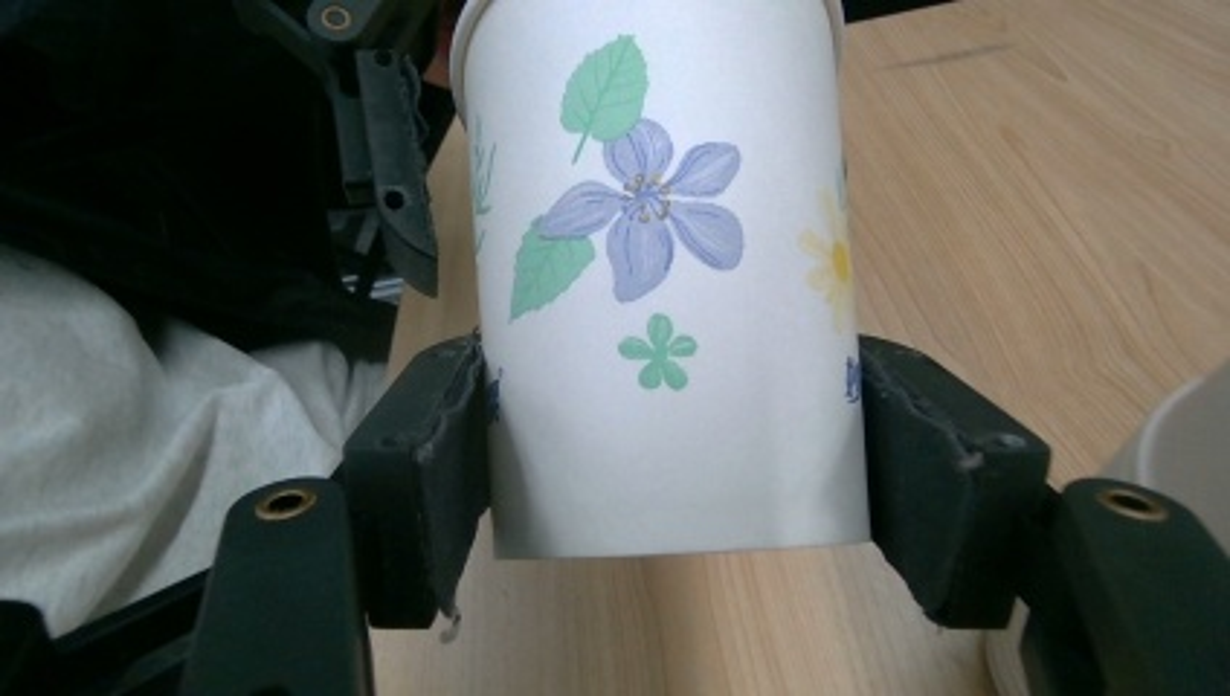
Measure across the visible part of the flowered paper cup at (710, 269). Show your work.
Actual span ~ 4.9 cm
Endpoints: (479, 282), (847, 262)
Span in the image = sqrt((847 - 479)**2 + (282 - 262)**2) = 369 px
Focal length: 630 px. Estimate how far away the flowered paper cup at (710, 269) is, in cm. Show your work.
Depth = focal length * actual span / span in the image = 630 * 4.9 / 369 = 8.4 cm
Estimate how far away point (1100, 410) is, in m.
0.235
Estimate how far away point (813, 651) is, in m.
0.199
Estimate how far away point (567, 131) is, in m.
0.079
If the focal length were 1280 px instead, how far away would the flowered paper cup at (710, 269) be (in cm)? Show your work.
Depth = focal length * actual span / span in the image = 1280 * 4.9 / 369 = 17.0 cm
